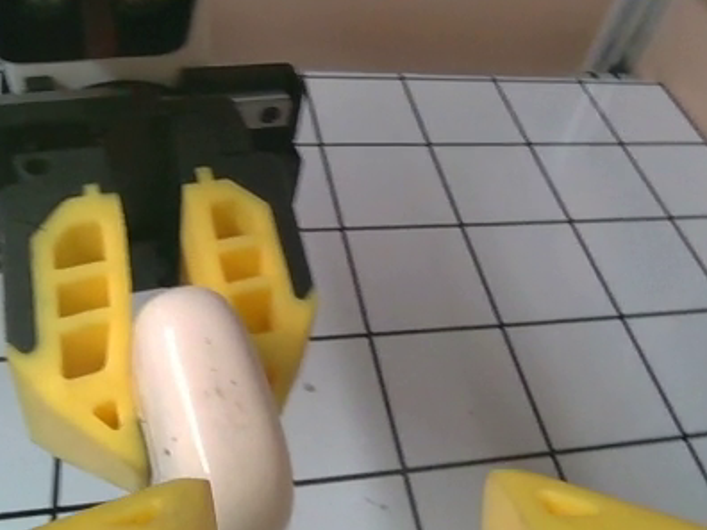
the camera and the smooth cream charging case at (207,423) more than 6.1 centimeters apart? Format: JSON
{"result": true}

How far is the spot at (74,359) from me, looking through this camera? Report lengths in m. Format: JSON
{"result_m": 0.145}

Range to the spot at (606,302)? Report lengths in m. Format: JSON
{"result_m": 0.551}

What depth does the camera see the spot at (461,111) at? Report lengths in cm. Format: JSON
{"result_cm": 68.3}

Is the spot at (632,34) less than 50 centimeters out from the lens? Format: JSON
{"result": false}

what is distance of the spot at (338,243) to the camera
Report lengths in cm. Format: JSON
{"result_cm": 54.3}

